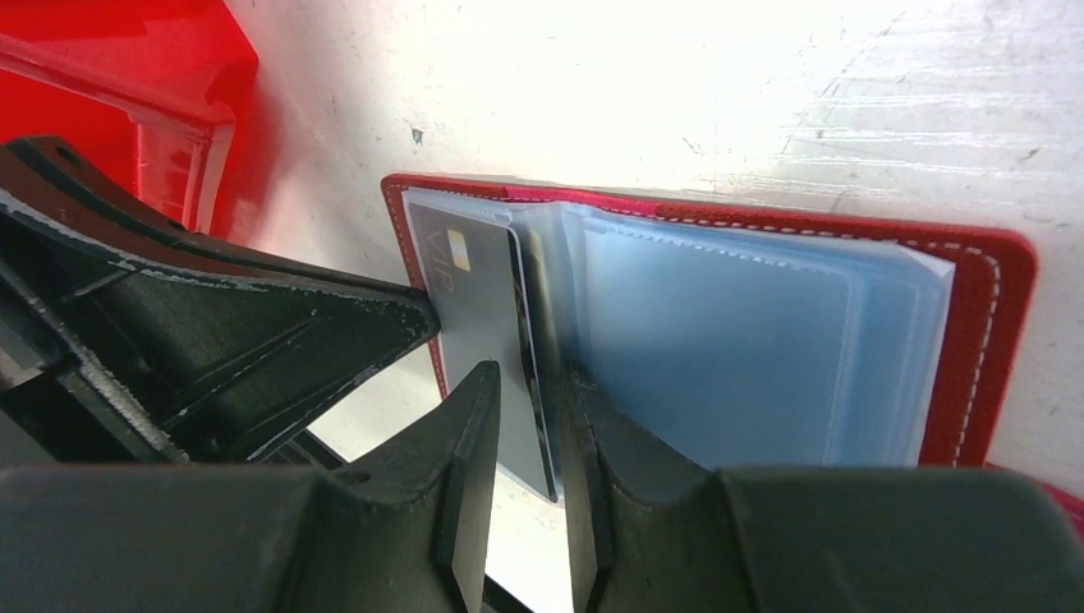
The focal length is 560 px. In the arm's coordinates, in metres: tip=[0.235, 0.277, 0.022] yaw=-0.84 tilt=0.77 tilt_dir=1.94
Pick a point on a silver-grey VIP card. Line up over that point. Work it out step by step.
Silver-grey VIP card: pixel (468, 249)
Where the gripper would land: (531, 369)
Offset right in the image ≈ -0.024 m
Offset up in the image ≈ 0.027 m
Image right, in the arm's axes = (cos(yaw), sin(yaw)) = (cos(-0.84), sin(-0.84)) = (0.667, -0.745)
Image up, in the arm's axes = (-sin(yaw), cos(yaw)) = (0.745, 0.667)
Move = offset right × image right + offset up × image up = -0.024 × (0.667, -0.745) + 0.027 × (0.745, 0.667) = (0.004, 0.036) m
Target = tip + move = (0.235, 0.277) + (0.004, 0.036) = (0.239, 0.313) m
Distance to move = √(0.004² + 0.036²) = 0.036 m
Already lined up (within 0.02 m)? 0.036 ≥ 0.02, so no
